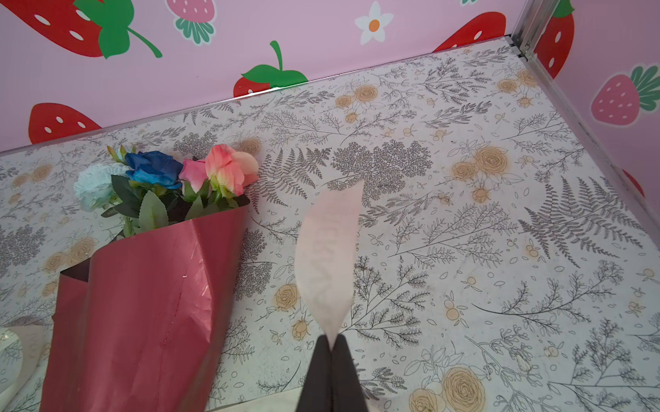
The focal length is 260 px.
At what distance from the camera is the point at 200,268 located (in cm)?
26.7

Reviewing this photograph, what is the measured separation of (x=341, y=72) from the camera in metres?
0.50

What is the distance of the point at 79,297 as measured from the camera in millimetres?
322

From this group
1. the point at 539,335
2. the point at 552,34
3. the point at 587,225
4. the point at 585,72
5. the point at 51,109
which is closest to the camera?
the point at 539,335

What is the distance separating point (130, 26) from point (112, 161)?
0.21 m

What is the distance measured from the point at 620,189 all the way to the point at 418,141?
0.798 feet

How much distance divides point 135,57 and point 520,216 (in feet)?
2.05

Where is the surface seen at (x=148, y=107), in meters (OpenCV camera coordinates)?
(-0.358, -0.182, 0.515)

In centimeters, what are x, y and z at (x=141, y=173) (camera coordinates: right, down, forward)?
(-24.6, -3.9, 34.1)

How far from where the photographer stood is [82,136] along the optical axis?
51.3cm

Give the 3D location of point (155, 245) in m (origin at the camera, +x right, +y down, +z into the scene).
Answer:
(-0.170, 0.036, 0.255)

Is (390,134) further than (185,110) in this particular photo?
No

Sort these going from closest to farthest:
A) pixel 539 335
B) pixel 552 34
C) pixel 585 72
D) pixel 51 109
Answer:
pixel 539 335 → pixel 585 72 → pixel 552 34 → pixel 51 109

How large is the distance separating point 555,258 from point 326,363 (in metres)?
0.33

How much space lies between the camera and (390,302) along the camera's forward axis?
0.30m

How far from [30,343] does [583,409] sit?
63.2 cm

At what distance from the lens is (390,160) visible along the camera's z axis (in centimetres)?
37.8

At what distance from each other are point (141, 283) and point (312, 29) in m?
0.42

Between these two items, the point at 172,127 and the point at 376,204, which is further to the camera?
the point at 172,127

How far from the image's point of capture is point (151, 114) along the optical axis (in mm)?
528

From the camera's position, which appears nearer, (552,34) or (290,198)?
(290,198)

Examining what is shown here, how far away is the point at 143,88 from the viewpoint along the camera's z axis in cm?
48.3

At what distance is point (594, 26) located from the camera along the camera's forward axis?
0.36 metres
